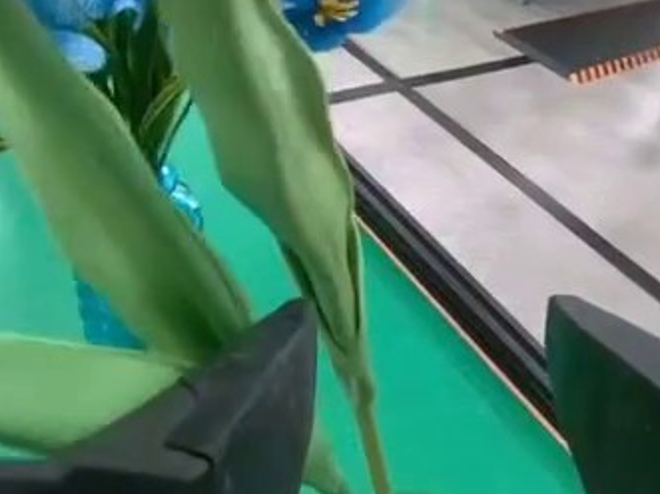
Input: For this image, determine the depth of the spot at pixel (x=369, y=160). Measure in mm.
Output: 2002
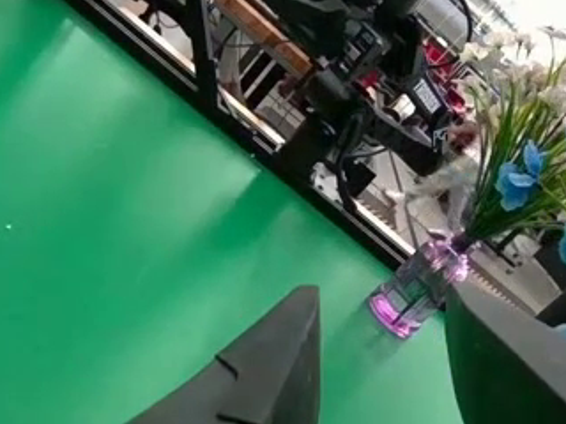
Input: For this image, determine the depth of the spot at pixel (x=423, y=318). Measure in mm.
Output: 616
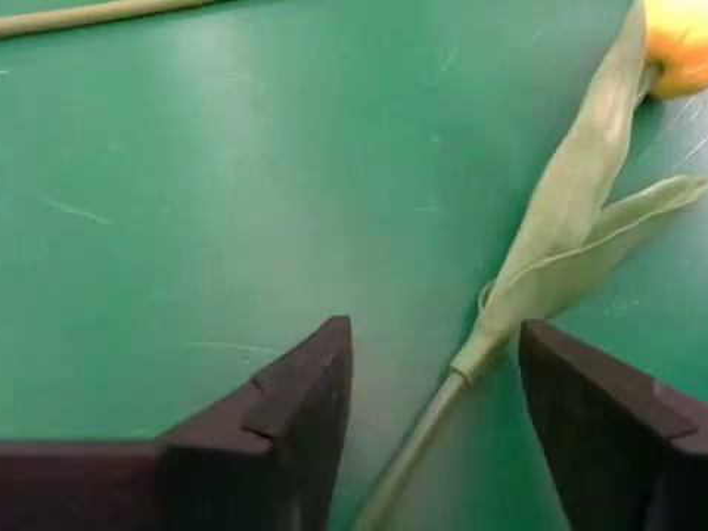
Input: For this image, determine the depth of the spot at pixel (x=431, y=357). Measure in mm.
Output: 103
